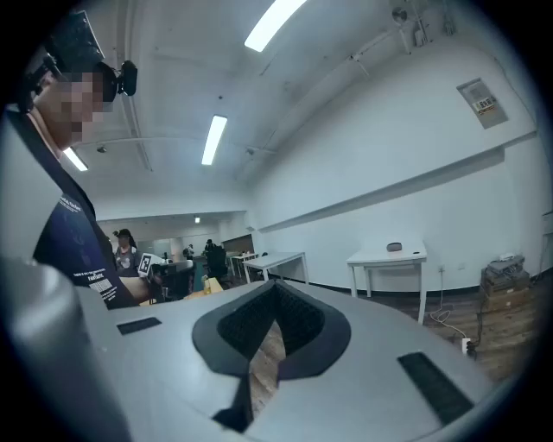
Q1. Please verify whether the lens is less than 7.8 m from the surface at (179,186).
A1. yes

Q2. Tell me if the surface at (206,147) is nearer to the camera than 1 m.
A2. no

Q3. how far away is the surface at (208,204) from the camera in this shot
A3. 3.62 m

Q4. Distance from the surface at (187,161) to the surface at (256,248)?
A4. 3.38 m

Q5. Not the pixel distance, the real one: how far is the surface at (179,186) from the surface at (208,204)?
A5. 1.03 m

